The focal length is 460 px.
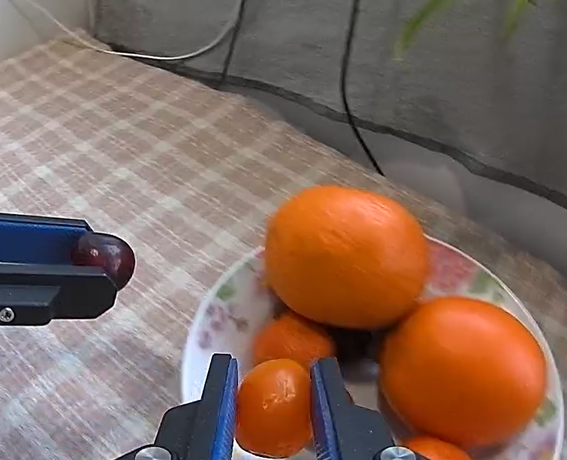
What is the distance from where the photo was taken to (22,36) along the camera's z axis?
42.2cm

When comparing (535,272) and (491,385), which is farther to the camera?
(535,272)

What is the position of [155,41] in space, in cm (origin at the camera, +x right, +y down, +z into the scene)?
(-13.2, -19.8, 44.2)

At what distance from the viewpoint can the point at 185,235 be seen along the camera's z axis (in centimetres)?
27.9

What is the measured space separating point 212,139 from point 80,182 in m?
0.104

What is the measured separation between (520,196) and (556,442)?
7.31 inches

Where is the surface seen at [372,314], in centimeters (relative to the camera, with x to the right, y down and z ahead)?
(3.5, 3.3, 17.9)

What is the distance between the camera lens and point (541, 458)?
166mm

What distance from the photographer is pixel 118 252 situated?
154mm

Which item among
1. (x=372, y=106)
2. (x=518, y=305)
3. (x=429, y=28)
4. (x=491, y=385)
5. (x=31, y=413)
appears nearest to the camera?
(x=491, y=385)

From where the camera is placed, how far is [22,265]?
126 millimetres

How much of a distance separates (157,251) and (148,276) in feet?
0.063

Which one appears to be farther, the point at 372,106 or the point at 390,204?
the point at 372,106

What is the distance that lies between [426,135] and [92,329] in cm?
25.8

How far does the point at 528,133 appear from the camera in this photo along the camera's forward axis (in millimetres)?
272

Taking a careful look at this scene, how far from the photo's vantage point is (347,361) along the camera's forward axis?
21.2 cm

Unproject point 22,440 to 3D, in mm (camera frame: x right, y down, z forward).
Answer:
(-122, 98, 175)

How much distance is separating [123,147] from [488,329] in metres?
0.279

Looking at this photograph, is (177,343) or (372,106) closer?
(177,343)

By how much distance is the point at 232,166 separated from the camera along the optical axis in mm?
327

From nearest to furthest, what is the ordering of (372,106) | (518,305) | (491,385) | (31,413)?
(491,385) < (31,413) < (518,305) < (372,106)

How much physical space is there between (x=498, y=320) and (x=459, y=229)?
0.146 m

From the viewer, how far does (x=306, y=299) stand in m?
0.186
